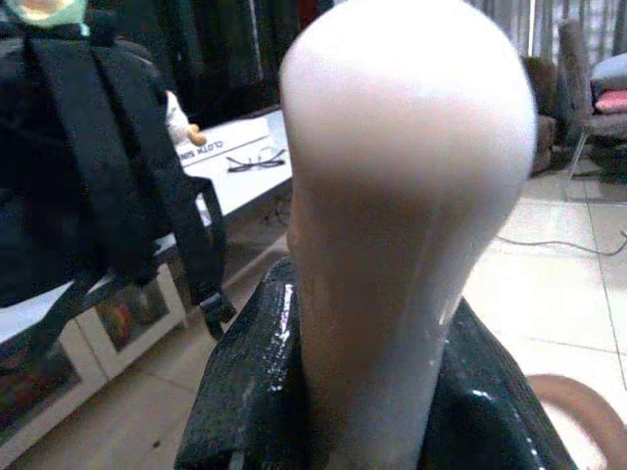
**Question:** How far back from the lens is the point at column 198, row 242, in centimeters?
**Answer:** roughly 47 centimeters

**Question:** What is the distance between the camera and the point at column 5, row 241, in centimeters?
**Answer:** roughly 42 centimeters

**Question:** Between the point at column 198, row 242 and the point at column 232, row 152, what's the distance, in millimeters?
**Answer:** roughly 623 millimeters

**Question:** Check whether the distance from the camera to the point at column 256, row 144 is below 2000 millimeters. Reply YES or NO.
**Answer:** YES

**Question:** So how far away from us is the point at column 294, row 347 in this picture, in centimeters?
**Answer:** roughly 6 centimeters

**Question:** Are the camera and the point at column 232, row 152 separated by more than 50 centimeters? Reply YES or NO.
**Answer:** YES

